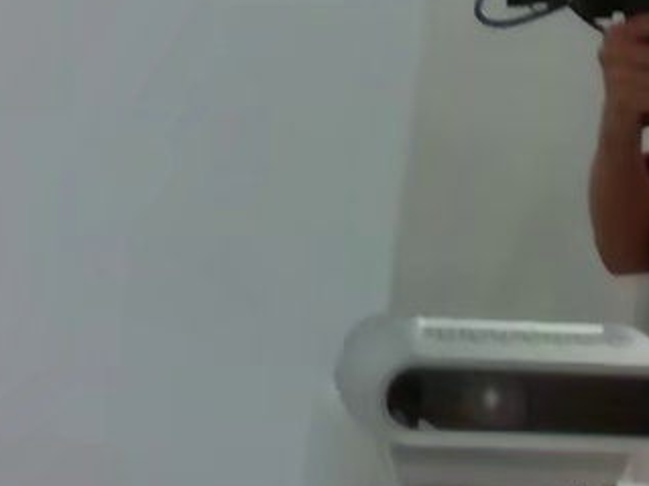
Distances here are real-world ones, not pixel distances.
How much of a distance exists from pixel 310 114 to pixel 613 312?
1.155m

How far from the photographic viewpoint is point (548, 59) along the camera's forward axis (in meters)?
1.856

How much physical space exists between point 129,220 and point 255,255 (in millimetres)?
86

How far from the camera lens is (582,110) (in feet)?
6.107

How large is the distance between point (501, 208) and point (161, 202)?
1102mm

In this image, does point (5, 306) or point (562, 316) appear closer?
point (5, 306)

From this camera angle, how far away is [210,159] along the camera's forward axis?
824 mm

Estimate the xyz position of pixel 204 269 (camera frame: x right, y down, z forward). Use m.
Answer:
(-0.079, 0.018, 0.820)

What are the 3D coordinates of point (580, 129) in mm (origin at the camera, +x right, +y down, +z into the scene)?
(386, -172, 1863)

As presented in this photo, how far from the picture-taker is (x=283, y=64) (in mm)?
830

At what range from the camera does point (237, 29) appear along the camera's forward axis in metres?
0.831

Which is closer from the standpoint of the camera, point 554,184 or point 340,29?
point 340,29

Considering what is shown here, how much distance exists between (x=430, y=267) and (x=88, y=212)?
108.1cm

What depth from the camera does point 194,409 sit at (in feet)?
2.668

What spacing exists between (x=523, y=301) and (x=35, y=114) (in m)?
1.167

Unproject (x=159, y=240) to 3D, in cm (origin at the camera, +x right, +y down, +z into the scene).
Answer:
(-10.9, -0.1, 82.0)

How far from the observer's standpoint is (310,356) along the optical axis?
2.684 ft

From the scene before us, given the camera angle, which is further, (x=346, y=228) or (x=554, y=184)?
(x=554, y=184)

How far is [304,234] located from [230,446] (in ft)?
0.480

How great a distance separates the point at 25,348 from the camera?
0.812m

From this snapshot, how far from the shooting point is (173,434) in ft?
2.662
